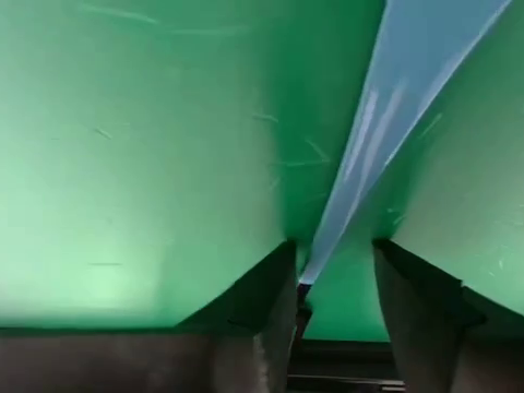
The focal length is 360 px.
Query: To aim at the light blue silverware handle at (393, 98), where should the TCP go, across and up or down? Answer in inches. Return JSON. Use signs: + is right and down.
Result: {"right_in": 0.2, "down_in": -2.0}
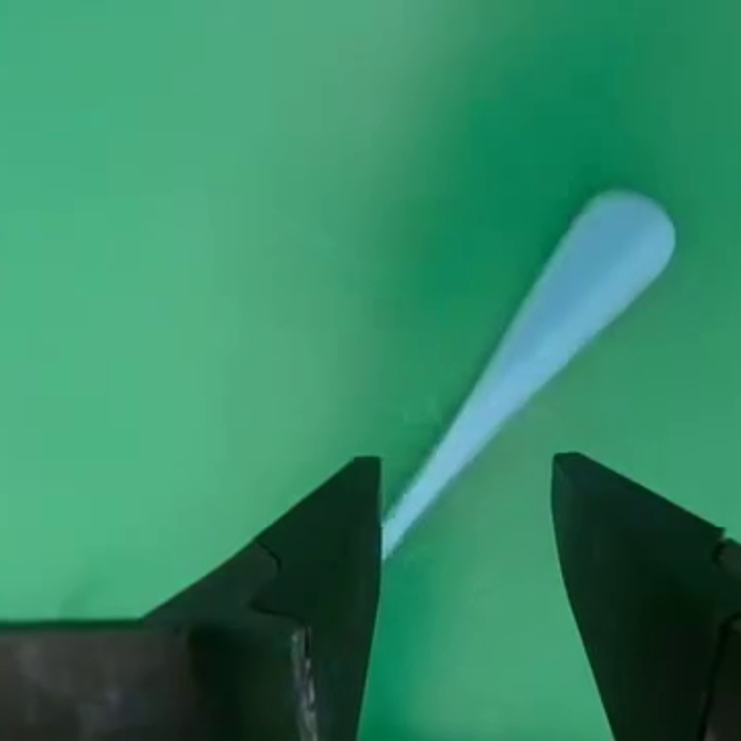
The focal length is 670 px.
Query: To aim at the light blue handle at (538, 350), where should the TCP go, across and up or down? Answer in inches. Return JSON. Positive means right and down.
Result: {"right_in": 0.7, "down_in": -0.4}
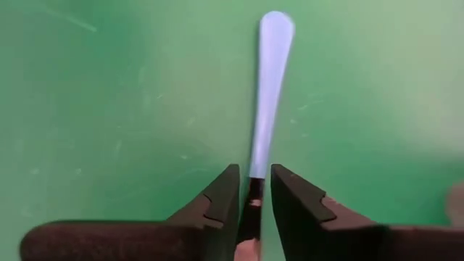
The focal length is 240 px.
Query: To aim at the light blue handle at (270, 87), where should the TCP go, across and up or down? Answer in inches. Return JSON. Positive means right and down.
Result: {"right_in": 0.5, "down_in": -1.2}
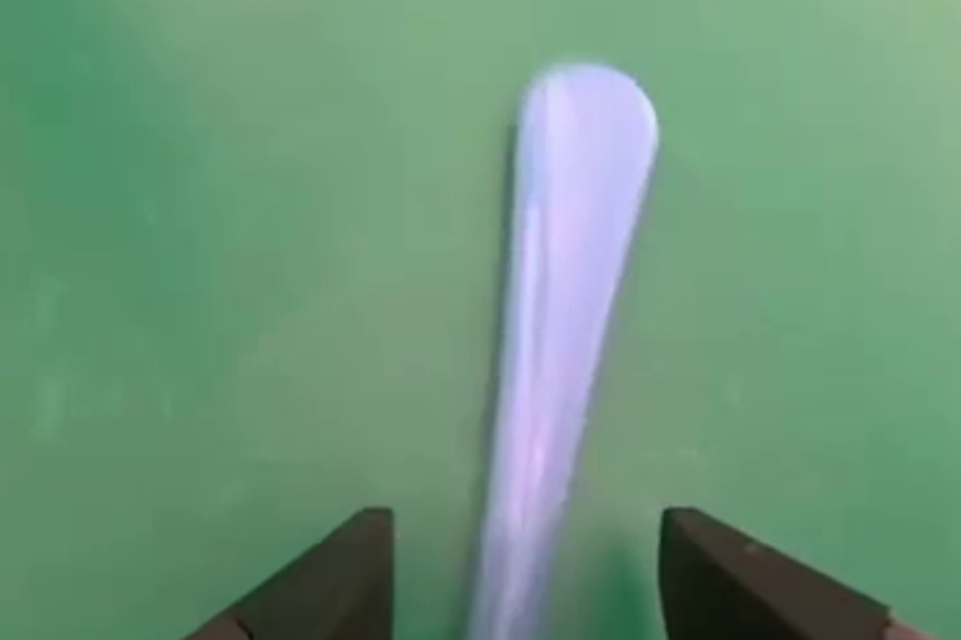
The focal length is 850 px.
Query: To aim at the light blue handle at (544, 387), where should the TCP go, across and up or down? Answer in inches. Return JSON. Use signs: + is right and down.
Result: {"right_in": 0.1, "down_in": -0.5}
